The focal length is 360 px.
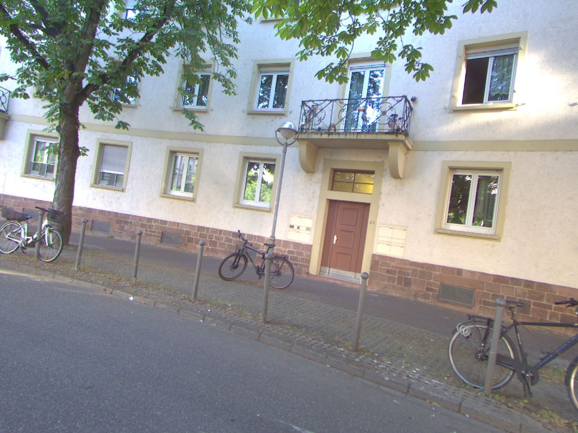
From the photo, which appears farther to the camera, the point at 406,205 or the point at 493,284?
the point at 406,205

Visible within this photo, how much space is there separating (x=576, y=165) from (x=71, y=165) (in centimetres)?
1225

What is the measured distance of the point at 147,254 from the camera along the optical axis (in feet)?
36.6

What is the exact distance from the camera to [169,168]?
13.0 meters

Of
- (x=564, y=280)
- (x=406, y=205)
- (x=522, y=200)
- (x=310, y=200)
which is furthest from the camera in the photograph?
(x=310, y=200)

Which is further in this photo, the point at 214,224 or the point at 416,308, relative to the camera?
the point at 214,224

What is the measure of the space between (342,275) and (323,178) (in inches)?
111

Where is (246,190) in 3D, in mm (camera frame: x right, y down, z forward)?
(-1456, -859, 12244)

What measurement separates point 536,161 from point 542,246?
6.08 feet

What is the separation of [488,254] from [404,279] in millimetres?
2058

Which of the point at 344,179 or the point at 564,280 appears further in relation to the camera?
the point at 344,179

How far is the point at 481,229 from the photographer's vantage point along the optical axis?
852 cm

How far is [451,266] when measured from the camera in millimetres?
8615

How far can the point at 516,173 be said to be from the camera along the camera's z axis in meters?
8.06

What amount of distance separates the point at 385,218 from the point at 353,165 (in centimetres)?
177

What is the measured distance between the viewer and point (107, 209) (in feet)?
44.2

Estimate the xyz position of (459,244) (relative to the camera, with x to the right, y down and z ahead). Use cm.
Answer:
(418, 66, 859)

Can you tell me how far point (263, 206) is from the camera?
11668 mm

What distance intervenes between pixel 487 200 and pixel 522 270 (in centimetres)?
189

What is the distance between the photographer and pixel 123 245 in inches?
479

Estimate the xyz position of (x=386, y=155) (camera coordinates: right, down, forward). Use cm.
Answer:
(270, -162, 981)

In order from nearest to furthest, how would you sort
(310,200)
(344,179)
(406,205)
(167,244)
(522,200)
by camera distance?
(522,200), (406,205), (310,200), (344,179), (167,244)

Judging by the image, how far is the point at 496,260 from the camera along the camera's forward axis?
8.11m
